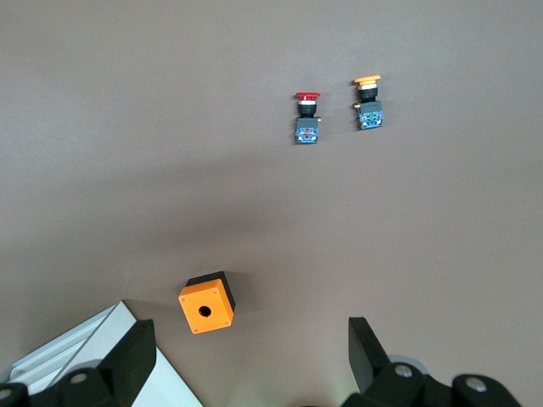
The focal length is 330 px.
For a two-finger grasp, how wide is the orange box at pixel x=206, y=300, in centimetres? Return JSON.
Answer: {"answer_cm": 8.8}
